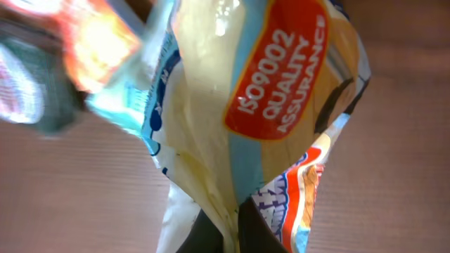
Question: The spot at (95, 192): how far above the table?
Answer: 0.0 centimetres

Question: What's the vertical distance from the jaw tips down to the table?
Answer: 8.1 centimetres

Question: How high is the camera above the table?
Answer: 16.3 centimetres

